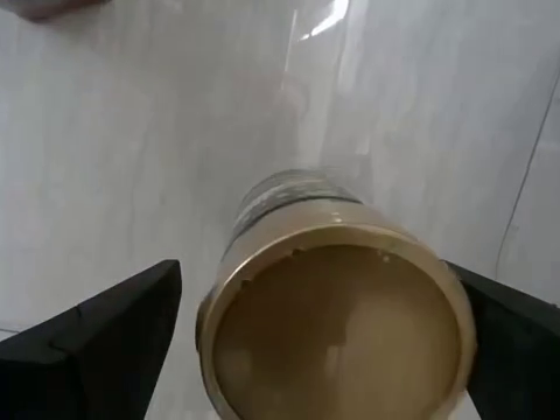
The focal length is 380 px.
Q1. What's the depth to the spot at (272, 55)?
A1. Roughly 17.3 centimeters.

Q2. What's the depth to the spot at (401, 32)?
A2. Roughly 17.3 centimeters.

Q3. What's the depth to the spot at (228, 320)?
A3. Roughly 7.7 centimeters.

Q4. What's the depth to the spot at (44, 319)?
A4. Roughly 19.5 centimeters.

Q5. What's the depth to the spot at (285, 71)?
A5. Roughly 17.5 centimeters.

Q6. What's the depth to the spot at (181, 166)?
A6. Roughly 18.2 centimeters.

